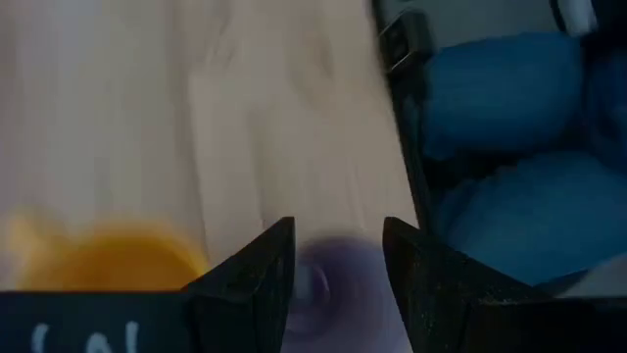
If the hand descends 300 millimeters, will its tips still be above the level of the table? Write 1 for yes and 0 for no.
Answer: 0
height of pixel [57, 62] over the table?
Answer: 0 millimeters
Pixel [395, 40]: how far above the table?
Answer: 33 millimeters
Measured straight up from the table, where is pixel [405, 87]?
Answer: 19 millimeters
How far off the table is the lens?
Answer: 271 millimeters
